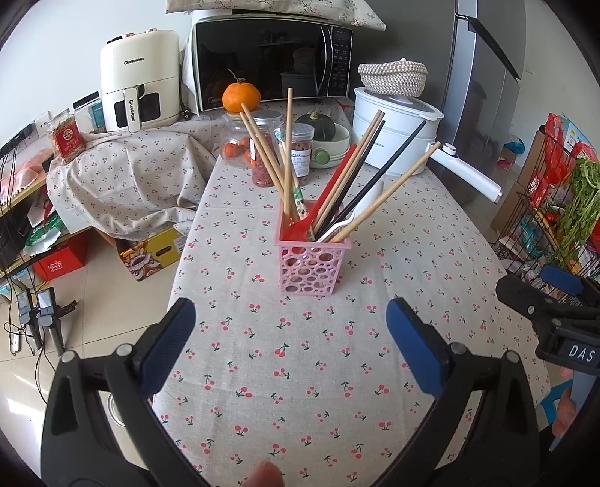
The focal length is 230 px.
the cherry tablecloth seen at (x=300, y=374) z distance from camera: 21.9 cm
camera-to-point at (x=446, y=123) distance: 50.8 cm
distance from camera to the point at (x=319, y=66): 52.2 cm
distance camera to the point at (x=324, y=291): 28.4 cm
